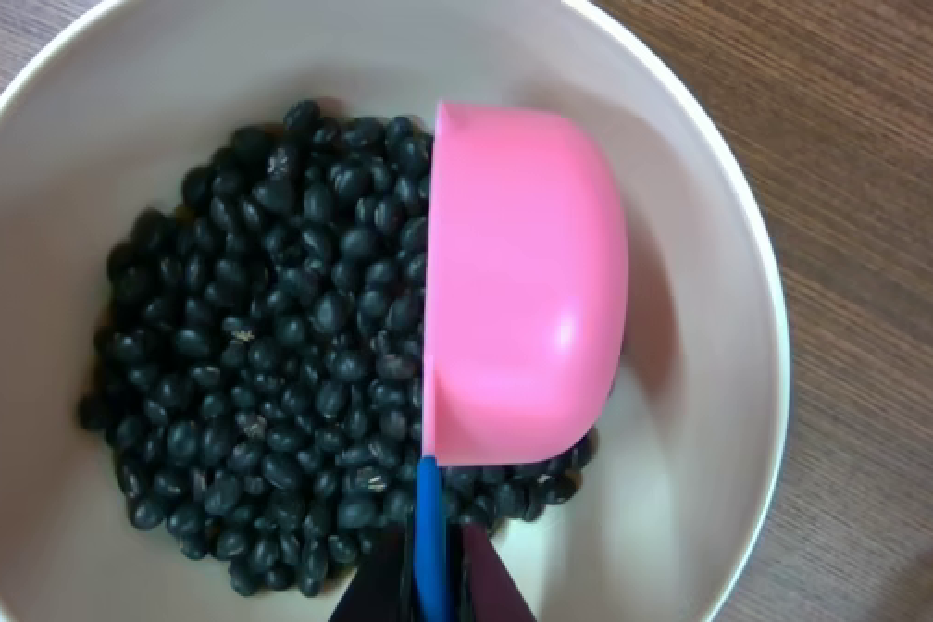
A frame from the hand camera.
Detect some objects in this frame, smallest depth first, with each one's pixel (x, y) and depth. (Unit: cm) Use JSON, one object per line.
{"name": "black bean", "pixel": [149, 511], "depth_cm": 15.5}
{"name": "black bean", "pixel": [132, 478], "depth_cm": 15.5}
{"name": "black bean", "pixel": [250, 145], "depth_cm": 15.6}
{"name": "black bean", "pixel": [276, 197], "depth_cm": 15.6}
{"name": "black bean", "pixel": [169, 484], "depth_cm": 15.7}
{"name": "black bean", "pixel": [286, 161], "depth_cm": 15.7}
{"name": "black bean", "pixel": [197, 182], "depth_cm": 15.7}
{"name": "black bean", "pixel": [187, 519], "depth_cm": 15.8}
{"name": "black bean", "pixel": [223, 495], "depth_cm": 15.9}
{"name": "black bean", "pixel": [367, 132], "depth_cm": 15.9}
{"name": "black bean", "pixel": [195, 547], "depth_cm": 16.0}
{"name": "black bean", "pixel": [406, 191], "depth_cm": 16.0}
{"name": "black bean", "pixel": [243, 582], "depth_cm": 16.1}
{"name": "black bean", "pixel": [278, 469], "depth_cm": 16.1}
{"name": "black bean", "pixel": [406, 311], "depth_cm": 16.1}
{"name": "black bean", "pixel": [287, 510], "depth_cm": 16.2}
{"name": "black bean", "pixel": [265, 552], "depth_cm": 16.2}
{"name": "black bean", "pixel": [358, 511], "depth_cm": 16.4}
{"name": "black bean", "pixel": [398, 502], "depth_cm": 16.4}

